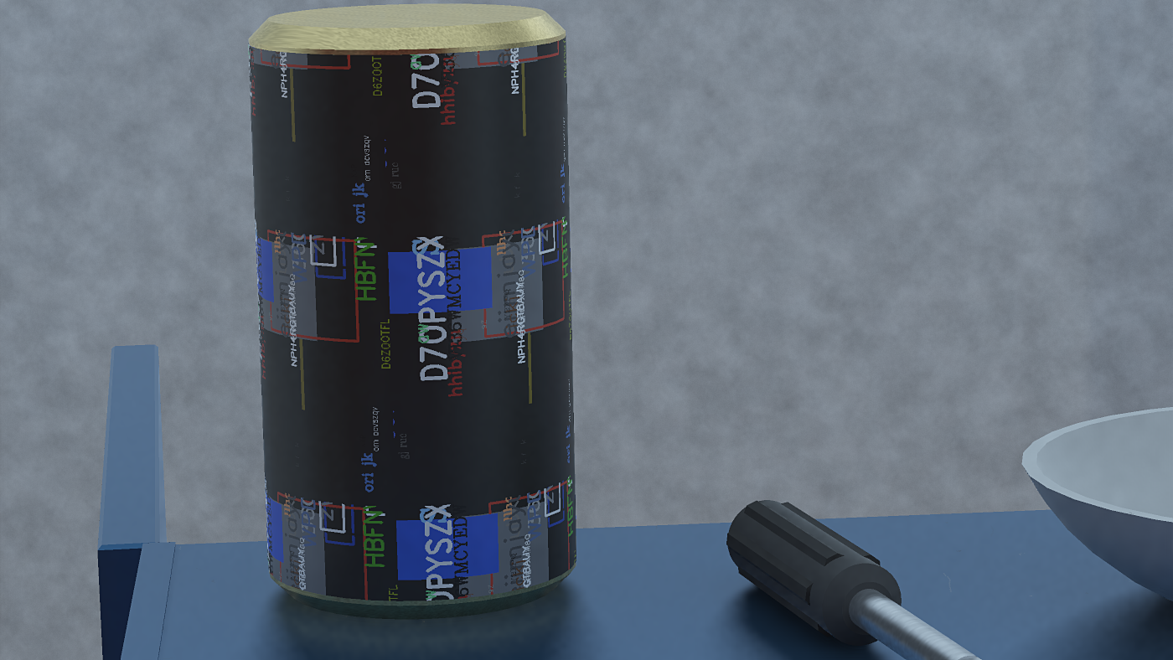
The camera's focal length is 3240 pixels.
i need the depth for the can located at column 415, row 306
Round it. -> about 2ft
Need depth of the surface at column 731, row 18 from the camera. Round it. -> about 14ft
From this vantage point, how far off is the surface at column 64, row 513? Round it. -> about 15ft
